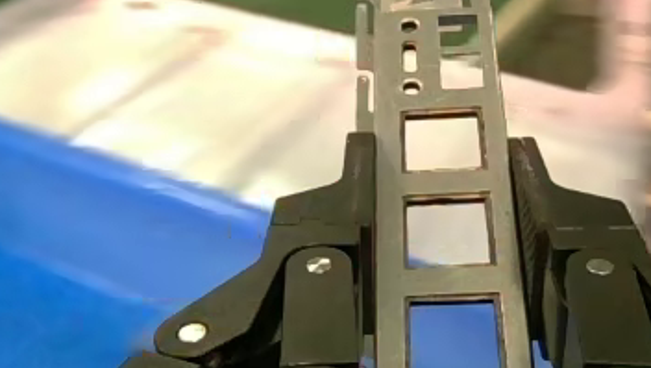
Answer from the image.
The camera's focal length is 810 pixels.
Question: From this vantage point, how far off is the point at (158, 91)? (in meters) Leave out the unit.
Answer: 0.601

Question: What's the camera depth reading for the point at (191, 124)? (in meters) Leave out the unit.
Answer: 0.560

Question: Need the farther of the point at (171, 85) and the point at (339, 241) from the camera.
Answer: point at (171, 85)

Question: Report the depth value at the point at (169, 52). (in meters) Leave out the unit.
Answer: 0.647

